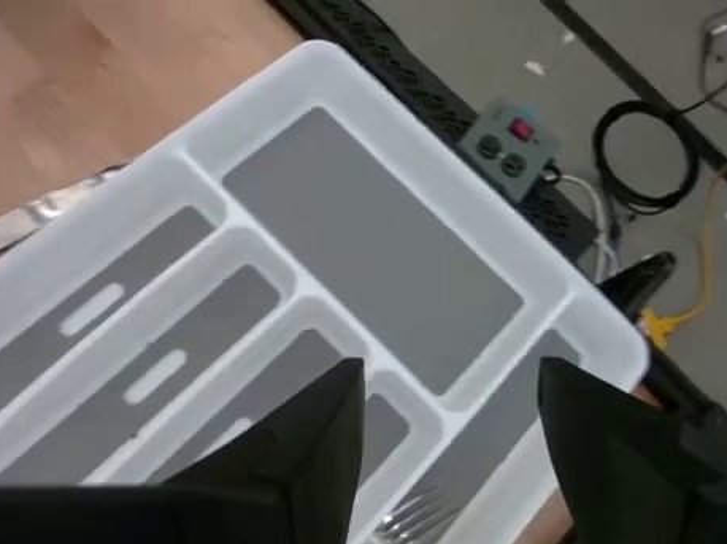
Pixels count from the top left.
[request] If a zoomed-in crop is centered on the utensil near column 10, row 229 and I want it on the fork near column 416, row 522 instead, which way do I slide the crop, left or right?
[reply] right
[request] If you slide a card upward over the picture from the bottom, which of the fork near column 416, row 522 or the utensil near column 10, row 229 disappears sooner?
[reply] the fork
